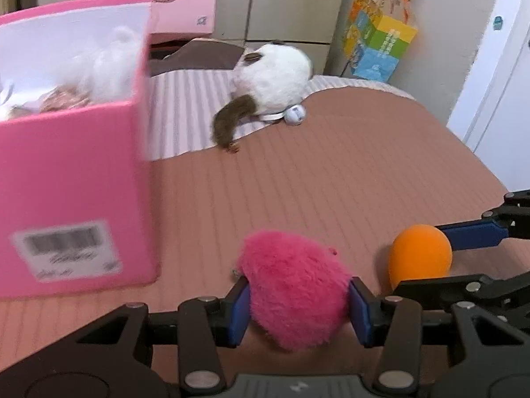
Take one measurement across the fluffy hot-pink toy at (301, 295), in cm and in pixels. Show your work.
Real size ≈ 5.2 cm
Edges: (282, 232), (316, 344)
Size in pixels = sqrt((316 - 282)^2 + (344 - 232)^2) = 117 px
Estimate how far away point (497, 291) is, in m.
0.122
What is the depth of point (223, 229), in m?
0.211
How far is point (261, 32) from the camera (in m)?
1.019
